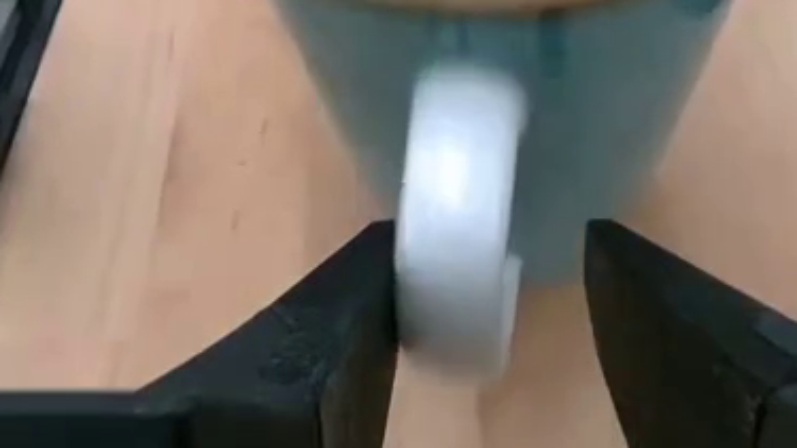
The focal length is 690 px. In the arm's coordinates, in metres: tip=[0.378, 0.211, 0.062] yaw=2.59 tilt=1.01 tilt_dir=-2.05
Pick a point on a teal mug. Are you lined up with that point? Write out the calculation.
Teal mug: pixel (502, 18)
Spot straight below the gripper: (500, 243)
Error right in the image ≈ 0.002 m
Error up in the image ≈ 0.019 m
Image right, in the arm's axes = (cos(yaw), sin(yaw)) = (cos(2.59), sin(2.59)) = (-0.852, 0.524)
Image up, in the arm's axes = (-sin(yaw), cos(yaw)) = (-0.524, -0.852)
Move = error right × image right + error up × image up = 0.002 × (-0.852, 0.524) + 0.019 × (-0.524, -0.852) = (-0.012, -0.015) m
Target = tip + move = (0.378, 0.211) + (-0.012, -0.015) = (0.366, 0.196) m
Length of the move = √((-0.012)² + (-0.015)²) = 0.019 m
Lined up (within 0.02 m)? 0.019 < 0.02, so yes
